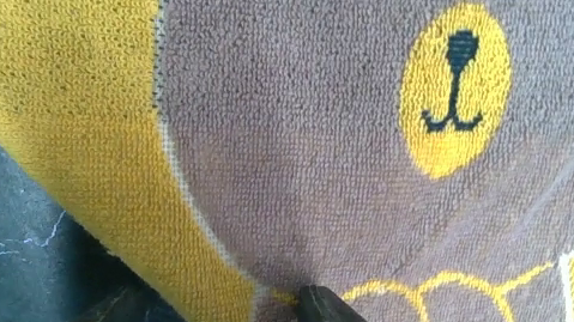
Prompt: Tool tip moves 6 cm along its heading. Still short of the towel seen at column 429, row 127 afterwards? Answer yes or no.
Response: no

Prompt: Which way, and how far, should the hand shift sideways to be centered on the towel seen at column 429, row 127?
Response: right 5.8 cm

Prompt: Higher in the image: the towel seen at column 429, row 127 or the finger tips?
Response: the towel seen at column 429, row 127

